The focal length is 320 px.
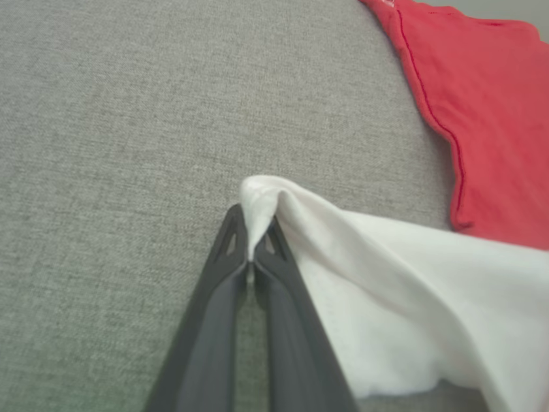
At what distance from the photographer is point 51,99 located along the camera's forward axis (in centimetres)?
12.1

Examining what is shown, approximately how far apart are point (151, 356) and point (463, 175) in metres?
0.137

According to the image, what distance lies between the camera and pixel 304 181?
0.427ft

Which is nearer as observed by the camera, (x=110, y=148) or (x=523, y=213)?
(x=110, y=148)

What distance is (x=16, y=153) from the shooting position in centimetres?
10.5

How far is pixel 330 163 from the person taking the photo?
13.9 cm

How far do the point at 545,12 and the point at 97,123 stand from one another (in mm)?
696

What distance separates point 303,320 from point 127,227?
0.221ft

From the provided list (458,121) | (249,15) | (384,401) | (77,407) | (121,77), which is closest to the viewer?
(77,407)

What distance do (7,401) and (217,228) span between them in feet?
0.242

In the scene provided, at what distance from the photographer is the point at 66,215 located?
99mm

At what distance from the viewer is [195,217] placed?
0.363 feet

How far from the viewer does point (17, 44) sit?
0.441ft

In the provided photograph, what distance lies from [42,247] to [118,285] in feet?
0.091

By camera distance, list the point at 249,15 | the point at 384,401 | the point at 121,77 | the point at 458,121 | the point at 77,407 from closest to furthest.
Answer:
1. the point at 77,407
2. the point at 384,401
3. the point at 121,77
4. the point at 458,121
5. the point at 249,15

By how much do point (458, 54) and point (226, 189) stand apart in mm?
196

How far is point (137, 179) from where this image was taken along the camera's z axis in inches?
4.42

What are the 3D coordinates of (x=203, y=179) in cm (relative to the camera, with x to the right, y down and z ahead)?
(-2.7, -1.0, 11.9)

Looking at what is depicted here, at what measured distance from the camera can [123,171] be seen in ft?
0.368

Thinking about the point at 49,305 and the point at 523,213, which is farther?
the point at 523,213

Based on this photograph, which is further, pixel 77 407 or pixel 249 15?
pixel 249 15

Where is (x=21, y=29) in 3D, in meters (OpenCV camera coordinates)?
(-0.128, -0.090, 0.141)

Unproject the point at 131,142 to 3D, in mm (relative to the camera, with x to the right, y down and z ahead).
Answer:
(-57, -25, 120)
